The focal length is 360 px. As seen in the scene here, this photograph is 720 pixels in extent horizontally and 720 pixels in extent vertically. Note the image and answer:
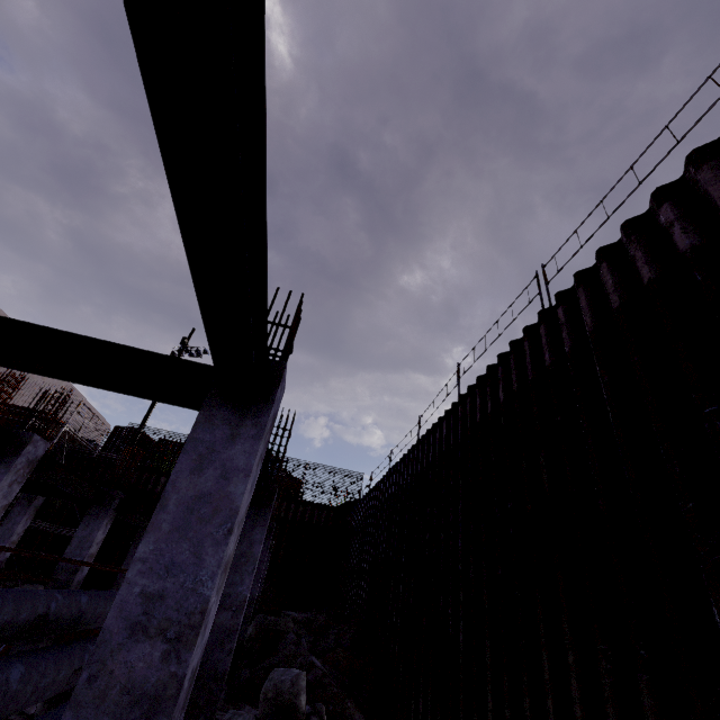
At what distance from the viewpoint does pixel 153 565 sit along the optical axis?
255 centimetres

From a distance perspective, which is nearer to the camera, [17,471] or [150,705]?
[150,705]

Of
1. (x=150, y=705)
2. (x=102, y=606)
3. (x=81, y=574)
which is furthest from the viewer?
(x=81, y=574)

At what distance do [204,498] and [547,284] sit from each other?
719 cm

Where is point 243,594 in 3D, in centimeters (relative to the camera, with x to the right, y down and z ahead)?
(-214, 431, 662)

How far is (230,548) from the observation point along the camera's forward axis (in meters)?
2.86

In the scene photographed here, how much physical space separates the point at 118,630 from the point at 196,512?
0.79m

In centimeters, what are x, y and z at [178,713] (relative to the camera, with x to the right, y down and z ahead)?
(-119, 231, 235)

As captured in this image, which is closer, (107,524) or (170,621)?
(170,621)

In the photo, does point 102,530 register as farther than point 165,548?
Yes

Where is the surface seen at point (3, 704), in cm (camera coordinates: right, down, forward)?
(-422, 409, 427)

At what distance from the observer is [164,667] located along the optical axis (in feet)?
7.50

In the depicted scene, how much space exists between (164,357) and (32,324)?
1263 mm

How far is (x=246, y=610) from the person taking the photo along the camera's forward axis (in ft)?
34.4

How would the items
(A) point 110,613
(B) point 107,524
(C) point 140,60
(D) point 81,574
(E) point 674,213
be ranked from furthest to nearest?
(B) point 107,524 → (D) point 81,574 → (E) point 674,213 → (A) point 110,613 → (C) point 140,60

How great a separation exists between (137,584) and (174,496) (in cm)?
59

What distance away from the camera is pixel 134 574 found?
251cm

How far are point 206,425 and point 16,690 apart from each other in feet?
15.5

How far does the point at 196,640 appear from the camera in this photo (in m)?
2.39

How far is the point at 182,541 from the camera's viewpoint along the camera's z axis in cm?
267

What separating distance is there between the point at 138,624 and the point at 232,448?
4.18 ft

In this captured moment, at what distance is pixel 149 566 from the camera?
255 cm

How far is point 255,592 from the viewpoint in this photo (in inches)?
424
